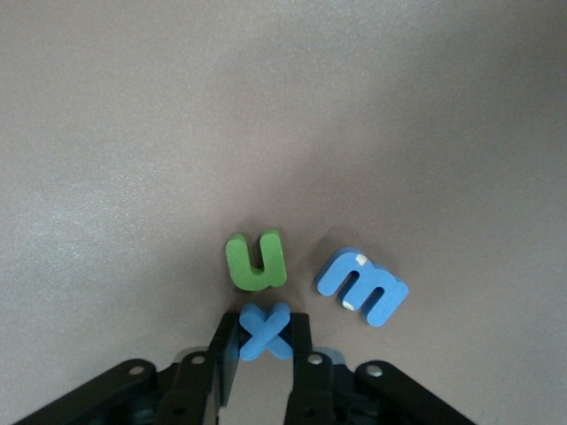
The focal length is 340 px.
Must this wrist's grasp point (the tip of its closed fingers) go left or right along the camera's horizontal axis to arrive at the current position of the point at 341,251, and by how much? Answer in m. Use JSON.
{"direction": "right", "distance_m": 0.034}

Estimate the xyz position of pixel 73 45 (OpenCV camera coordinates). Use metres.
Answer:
(-0.080, -0.064, 0.128)

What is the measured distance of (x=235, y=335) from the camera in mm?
150

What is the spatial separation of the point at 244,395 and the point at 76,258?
3.94 inches

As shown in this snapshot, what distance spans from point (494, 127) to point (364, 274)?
83 millimetres

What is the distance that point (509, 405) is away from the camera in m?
0.174

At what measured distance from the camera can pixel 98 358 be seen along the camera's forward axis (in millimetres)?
157

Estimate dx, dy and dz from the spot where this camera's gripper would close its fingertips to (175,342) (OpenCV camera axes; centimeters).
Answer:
(-4.0, -0.4, -0.7)

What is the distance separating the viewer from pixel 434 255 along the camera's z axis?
15.4 centimetres

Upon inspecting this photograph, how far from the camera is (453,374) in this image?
0.169 m

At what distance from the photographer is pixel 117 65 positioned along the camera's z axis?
13.0cm

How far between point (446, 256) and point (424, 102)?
2.69 inches

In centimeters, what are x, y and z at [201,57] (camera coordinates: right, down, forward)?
(-3.3, -6.1, 13.1)

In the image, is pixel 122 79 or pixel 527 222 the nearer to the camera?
pixel 122 79

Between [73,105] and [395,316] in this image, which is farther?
[395,316]

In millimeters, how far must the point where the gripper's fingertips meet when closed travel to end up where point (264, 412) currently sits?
35

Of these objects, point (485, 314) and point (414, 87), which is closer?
point (414, 87)

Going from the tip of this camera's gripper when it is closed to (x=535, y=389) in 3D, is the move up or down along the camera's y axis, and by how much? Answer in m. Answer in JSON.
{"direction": "down", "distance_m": 0.025}

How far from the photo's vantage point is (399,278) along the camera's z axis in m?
0.151

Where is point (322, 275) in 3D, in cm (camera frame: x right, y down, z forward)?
(1.6, 2.6, 14.7)

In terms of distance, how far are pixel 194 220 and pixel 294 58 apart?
7.7 centimetres

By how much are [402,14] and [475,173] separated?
0.071 metres

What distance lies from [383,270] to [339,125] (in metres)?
0.064

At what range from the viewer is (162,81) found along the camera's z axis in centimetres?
13.2

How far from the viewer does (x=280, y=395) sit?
0.166m
